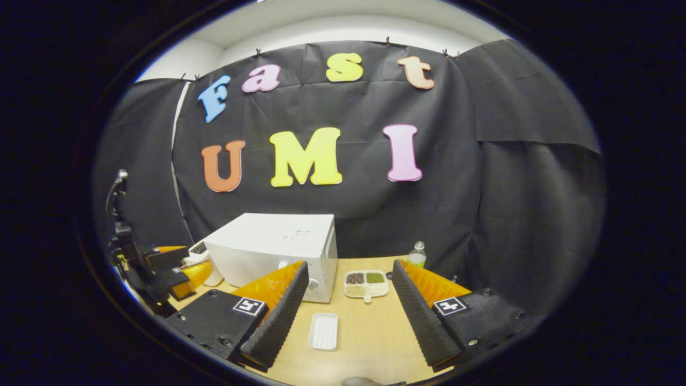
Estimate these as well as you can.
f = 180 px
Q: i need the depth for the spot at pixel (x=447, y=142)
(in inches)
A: I'd say 27.1 inches.
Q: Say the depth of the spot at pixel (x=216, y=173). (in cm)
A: Somewhere near 73.9 centimeters.
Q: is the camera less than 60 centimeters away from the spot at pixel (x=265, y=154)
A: no
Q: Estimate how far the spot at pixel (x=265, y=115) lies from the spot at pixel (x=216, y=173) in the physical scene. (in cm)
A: 44.1 centimeters or so.
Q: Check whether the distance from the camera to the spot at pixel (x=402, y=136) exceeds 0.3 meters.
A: yes
